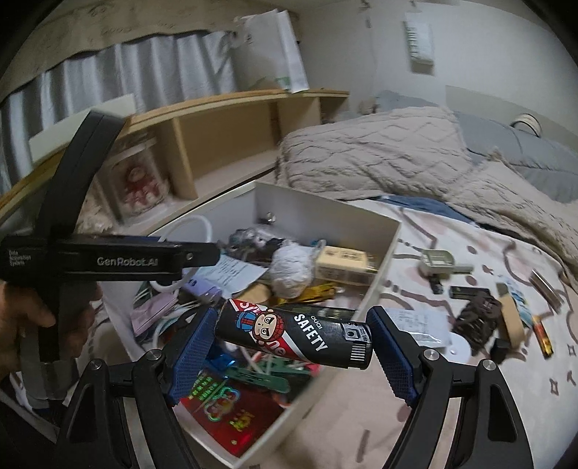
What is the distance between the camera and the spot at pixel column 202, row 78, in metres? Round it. Approx. 0.75 metres
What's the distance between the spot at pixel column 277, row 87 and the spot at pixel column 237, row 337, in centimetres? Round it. Approx. 87 centimetres
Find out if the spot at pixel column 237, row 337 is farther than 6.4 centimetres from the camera Yes
